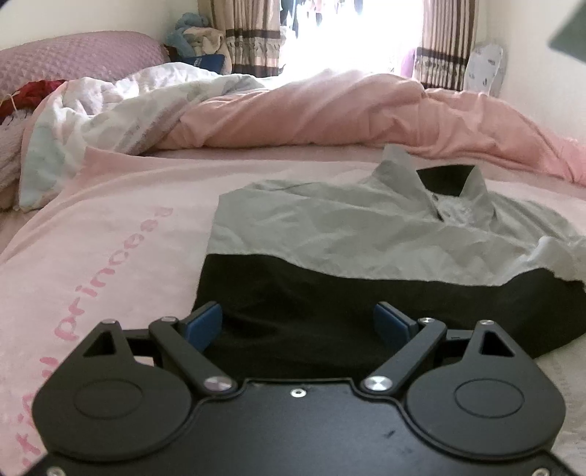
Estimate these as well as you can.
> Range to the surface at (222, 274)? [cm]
20.9 centimeters.
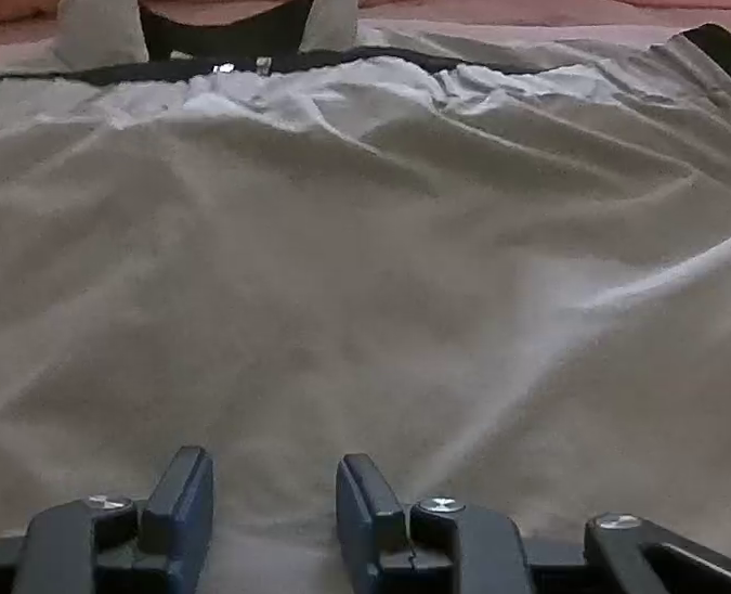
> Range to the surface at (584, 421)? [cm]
17.0 centimeters.
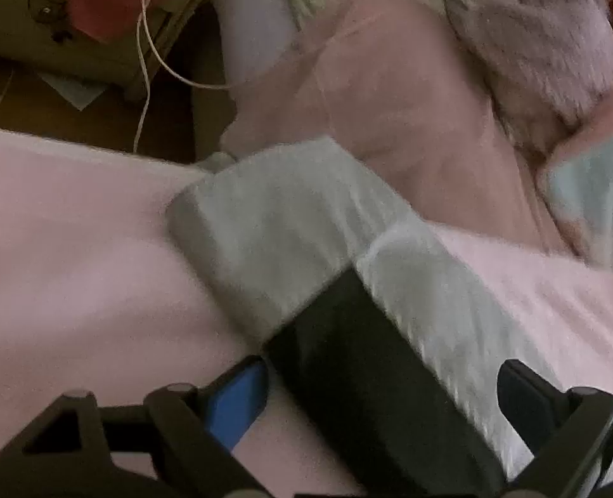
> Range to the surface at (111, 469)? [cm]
6.5 centimeters.
